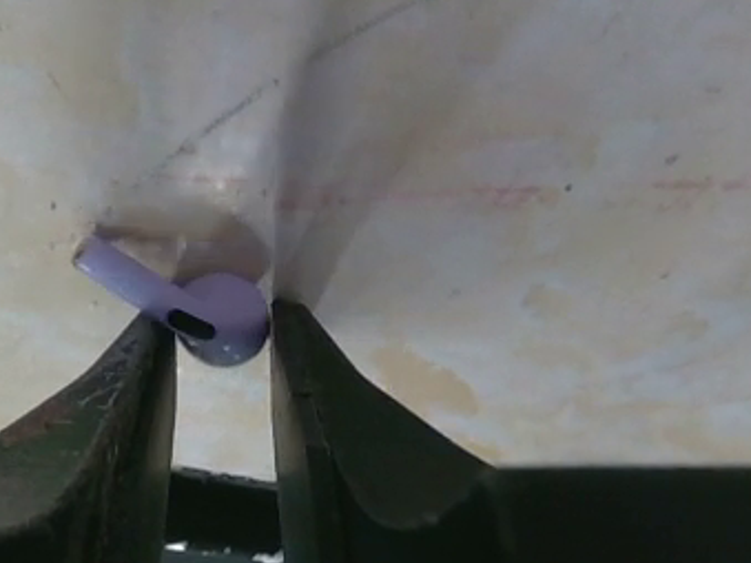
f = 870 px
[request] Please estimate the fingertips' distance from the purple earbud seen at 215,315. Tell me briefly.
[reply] Looks like 1.2 cm.
